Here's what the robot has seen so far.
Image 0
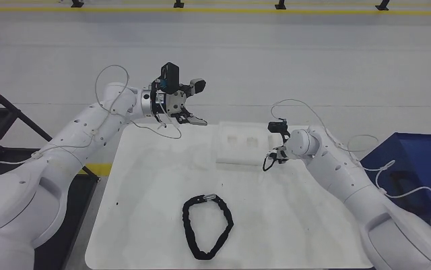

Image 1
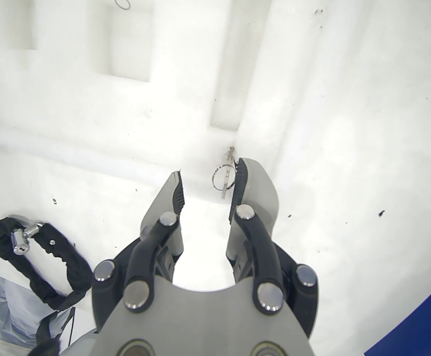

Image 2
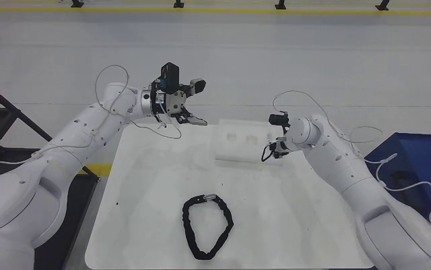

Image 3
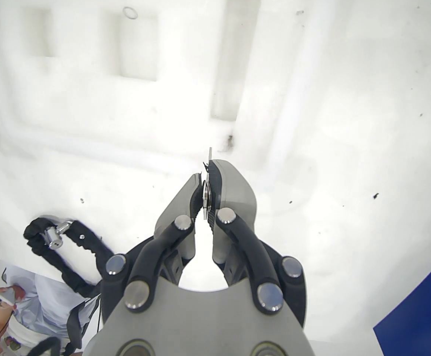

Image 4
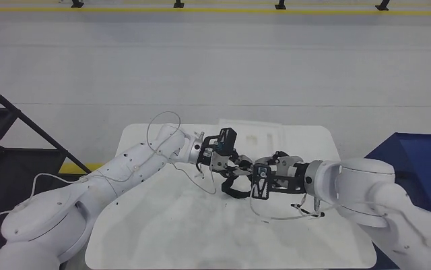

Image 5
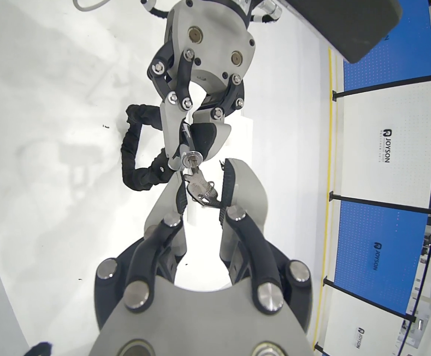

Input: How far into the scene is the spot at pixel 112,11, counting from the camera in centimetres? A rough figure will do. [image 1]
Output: 12 cm
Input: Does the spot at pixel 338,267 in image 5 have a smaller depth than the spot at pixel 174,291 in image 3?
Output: no
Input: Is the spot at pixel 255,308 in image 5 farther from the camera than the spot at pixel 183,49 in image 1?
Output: no
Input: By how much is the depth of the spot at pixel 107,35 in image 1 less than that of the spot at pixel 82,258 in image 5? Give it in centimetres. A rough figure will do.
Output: 21 cm
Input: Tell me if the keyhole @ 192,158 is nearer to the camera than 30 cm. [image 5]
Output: yes
